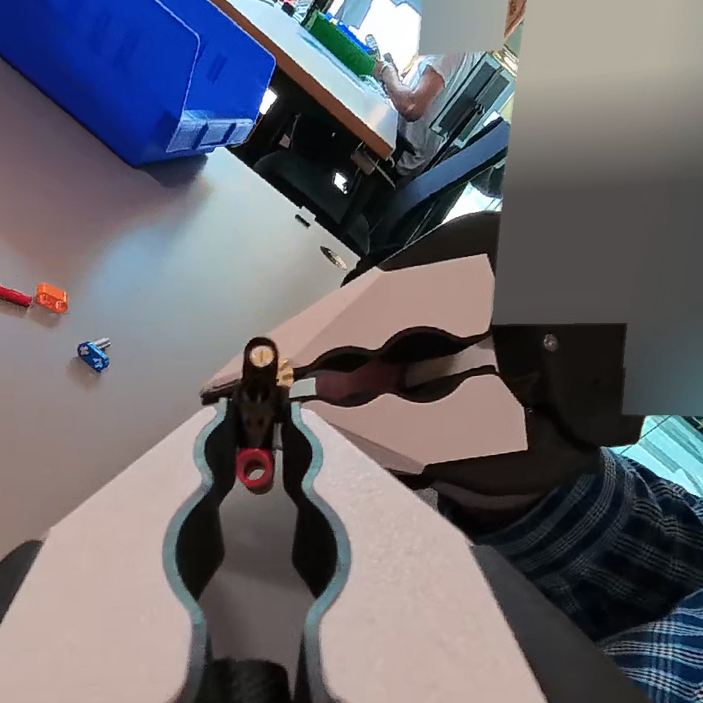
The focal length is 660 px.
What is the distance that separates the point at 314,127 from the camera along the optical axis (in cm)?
266.2

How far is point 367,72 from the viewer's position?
298.8 cm

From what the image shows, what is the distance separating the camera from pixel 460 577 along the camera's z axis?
0.284ft

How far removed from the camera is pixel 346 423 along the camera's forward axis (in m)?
0.182

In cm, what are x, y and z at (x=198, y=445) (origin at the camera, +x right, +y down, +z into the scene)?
(-2.8, 1.8, 11.3)

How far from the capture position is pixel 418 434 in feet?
0.636

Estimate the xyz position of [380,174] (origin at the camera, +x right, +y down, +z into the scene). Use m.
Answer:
(0.058, -0.461, 2.014)

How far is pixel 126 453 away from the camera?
0.867 ft

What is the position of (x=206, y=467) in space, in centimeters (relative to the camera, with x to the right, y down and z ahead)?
(-2.5, 2.1, 10.8)

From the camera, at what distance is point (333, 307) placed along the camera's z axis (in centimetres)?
19.2

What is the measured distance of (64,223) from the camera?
0.387 metres

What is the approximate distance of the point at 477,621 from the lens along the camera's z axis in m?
0.079
